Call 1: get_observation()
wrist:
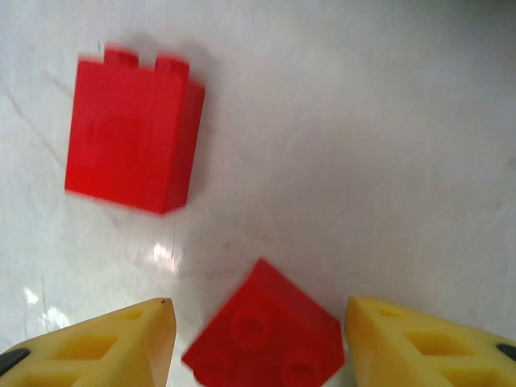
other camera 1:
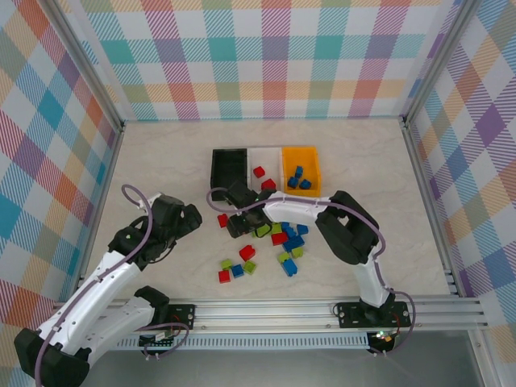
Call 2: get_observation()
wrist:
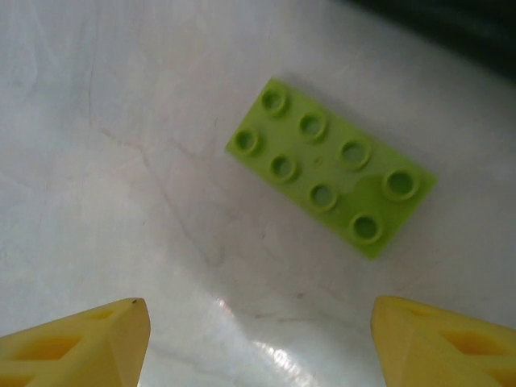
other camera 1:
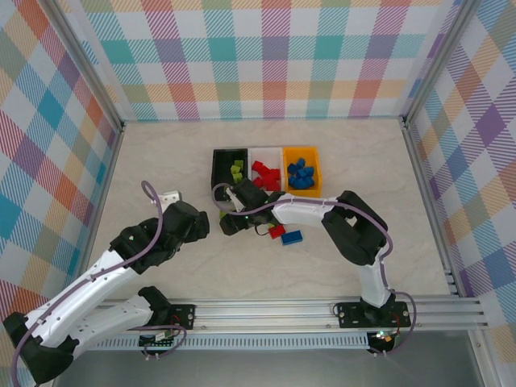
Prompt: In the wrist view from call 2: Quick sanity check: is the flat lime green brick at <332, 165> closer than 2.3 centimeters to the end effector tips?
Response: No

